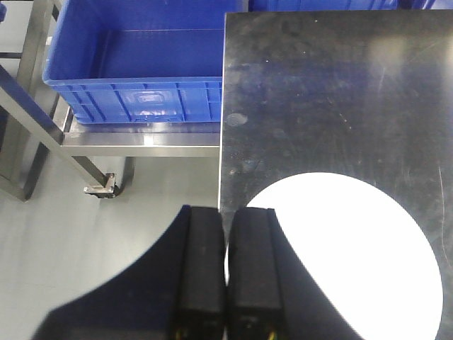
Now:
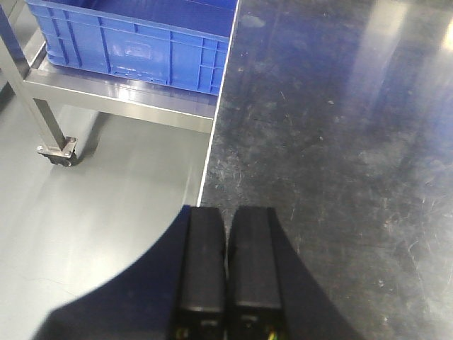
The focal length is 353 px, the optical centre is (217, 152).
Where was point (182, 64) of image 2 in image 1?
[192, 104]
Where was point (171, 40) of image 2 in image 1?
[178, 88]
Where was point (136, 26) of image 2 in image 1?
[145, 84]
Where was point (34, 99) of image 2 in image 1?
[72, 156]
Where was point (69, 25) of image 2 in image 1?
[87, 94]
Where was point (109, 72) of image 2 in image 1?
[130, 121]
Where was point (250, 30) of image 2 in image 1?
[237, 125]
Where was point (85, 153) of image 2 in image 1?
[125, 182]
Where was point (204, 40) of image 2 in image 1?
[206, 83]
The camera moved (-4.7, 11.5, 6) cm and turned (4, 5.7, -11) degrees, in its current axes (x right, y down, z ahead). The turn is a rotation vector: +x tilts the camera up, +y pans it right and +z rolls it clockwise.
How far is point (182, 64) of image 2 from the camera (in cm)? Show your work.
Match in image 1: (192, 104)
Lens distortion: small
With the camera's turn undone = (192, 104) rotated by (-4, -5.7, 11) degrees = (164, 121)
Disparity in y = 121 − 64 = 57 px
Pixels from centre = 121 − 152 = -31 px
Depth = (focal length × move down − pixels from centre × move ahead) / disparity = (353 × 11.5 − (-31) × 6) / 57 = (4059.5 − (-186)) / 57 = 4245.5 / 57 = 74.5 cm
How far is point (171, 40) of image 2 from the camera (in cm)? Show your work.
Match in image 1: (178, 88)
Lens distortion: small
With the camera's turn undone = (178, 88) rotated by (-4, -5.7, 11) degrees = (153, 103)
Disparity in y = 103 − 40 = 63 px
Pixels from centre = 103 − 152 = -49 px
Depth = (focal length × move down − pixels from centre × move ahead) / disparity = (353 × 11.5 − (-49) × 6) / 63 = (4059.5 − (-294)) / 63 = 4353.5 / 63 = 69.1 cm
